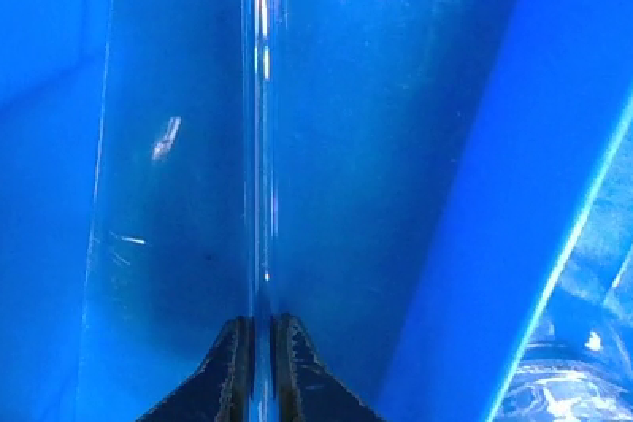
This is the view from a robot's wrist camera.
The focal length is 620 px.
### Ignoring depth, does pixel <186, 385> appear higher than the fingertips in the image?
No.

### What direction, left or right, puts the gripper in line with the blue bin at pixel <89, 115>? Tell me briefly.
Left, I think.

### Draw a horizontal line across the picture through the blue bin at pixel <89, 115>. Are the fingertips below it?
Yes.

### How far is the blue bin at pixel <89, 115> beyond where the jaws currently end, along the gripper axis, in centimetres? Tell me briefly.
2.6 cm along the approach axis.

